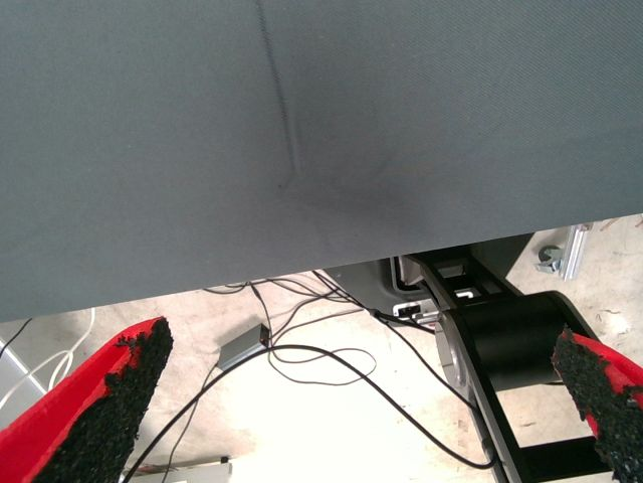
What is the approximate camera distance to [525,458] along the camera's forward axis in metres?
0.40

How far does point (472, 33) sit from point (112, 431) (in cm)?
22.1

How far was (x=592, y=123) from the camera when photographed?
22.8cm

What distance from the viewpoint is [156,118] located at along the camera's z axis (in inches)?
8.18

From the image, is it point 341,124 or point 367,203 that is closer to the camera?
point 341,124

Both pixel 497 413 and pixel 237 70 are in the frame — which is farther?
pixel 497 413

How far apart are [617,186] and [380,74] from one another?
0.574 feet

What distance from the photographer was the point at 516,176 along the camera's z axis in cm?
24.3

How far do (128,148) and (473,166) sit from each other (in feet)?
0.66

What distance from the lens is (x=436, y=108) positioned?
21.7 cm

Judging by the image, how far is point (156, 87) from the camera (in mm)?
200

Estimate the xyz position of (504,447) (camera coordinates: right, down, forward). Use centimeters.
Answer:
(17.7, 20.0, 38.8)

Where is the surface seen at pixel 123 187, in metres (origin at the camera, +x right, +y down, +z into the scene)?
(-0.120, -0.034, 0.227)

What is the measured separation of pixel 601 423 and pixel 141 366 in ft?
0.31

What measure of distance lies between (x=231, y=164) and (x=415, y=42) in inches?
4.63

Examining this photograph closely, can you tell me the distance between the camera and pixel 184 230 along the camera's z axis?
0.806ft

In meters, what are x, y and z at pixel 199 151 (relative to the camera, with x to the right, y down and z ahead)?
(-0.072, -0.053, 0.219)

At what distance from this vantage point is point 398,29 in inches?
7.63

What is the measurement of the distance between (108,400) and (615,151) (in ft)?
0.94

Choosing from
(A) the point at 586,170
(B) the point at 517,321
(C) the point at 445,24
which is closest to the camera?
(C) the point at 445,24

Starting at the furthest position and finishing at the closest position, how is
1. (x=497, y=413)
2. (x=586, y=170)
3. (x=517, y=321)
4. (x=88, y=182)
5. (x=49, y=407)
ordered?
1. (x=517, y=321)
2. (x=497, y=413)
3. (x=586, y=170)
4. (x=88, y=182)
5. (x=49, y=407)

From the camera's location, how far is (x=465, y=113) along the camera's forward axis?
0.720 ft

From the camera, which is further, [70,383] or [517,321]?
[517,321]
